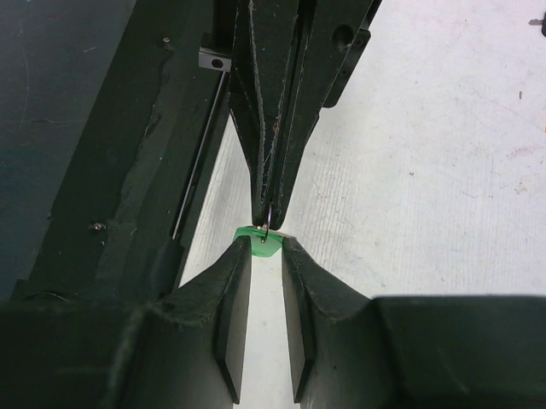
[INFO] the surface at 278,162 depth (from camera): 5.4 inches
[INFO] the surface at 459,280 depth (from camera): 13.9 inches
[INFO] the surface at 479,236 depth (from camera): 14.5 inches
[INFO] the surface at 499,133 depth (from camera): 15.8 inches
